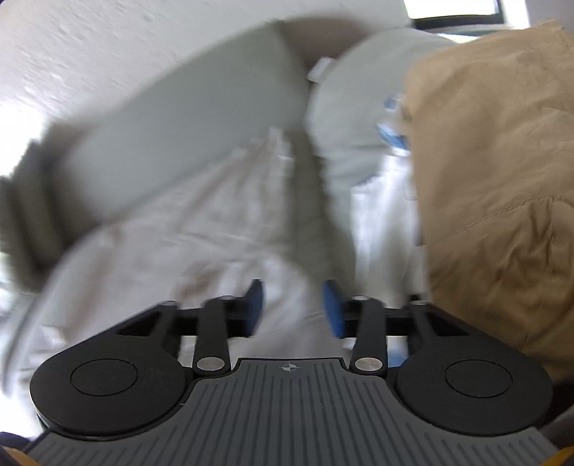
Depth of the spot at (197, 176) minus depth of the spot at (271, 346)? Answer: My estimate is 37.0 centimeters.
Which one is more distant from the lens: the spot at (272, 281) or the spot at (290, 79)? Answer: Farther: the spot at (290, 79)
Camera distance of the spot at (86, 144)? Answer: It's roughly 60.6 centimeters from the lens.
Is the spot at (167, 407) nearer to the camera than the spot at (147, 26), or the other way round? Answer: Pretty sure it's the spot at (167, 407).
